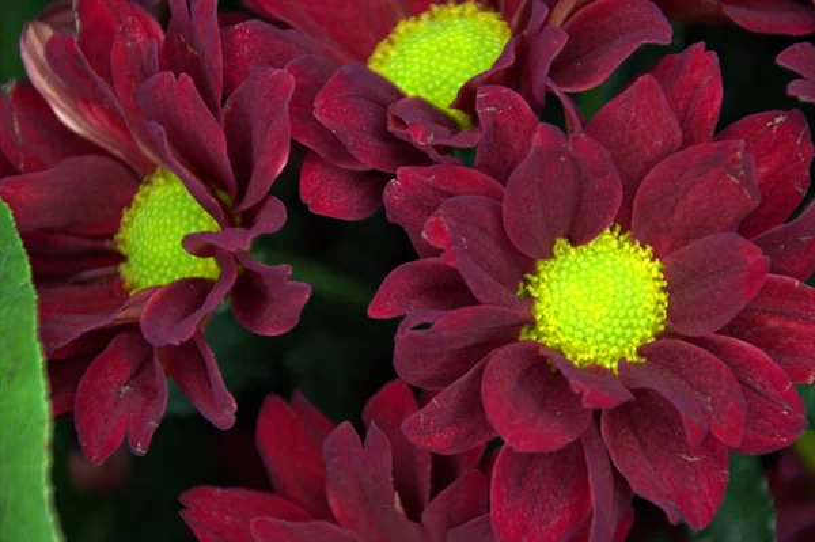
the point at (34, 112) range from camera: 24.3cm.
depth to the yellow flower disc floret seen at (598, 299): 22.7cm.
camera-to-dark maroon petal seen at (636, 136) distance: 21.8cm.
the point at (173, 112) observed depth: 22.4cm.
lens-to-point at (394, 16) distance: 25.2cm.
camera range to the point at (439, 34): 24.6cm.
